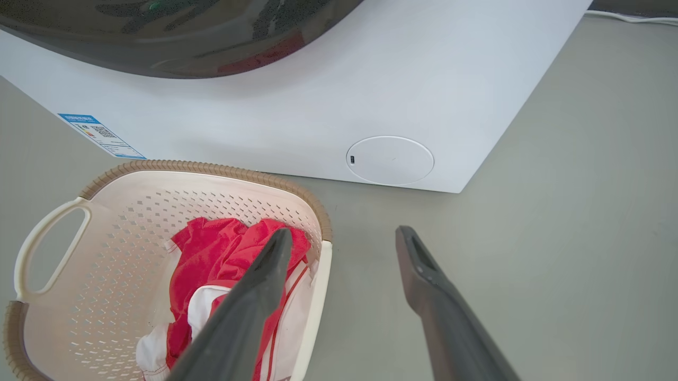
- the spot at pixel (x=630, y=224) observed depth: 33.2 centimetres
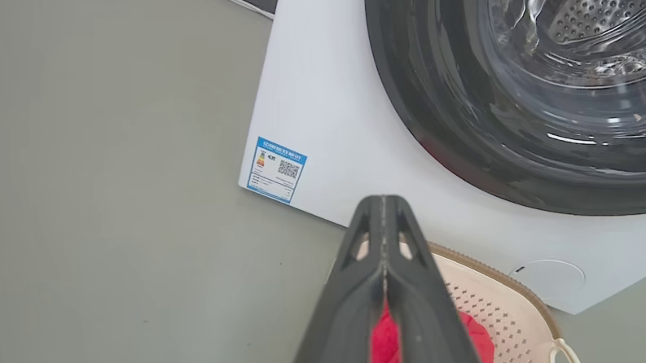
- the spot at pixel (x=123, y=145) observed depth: 62.7 centimetres
